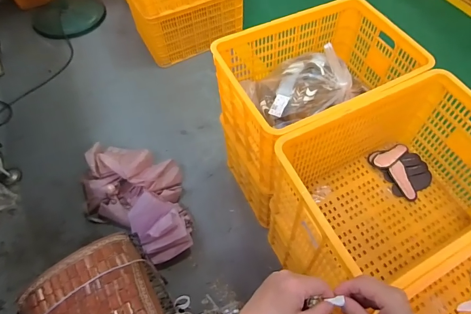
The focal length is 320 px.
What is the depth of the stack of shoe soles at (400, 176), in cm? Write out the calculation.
Opposite edges: (376, 151), (415, 200)
True size: about 22.9 cm
Size in the image = sqrt((415 - 376)^2 + (200 - 151)^2) = 63 px
Distance from the camera = focal length * true size / size in the image = 320 * 22.9 / 63 = 116.3 cm
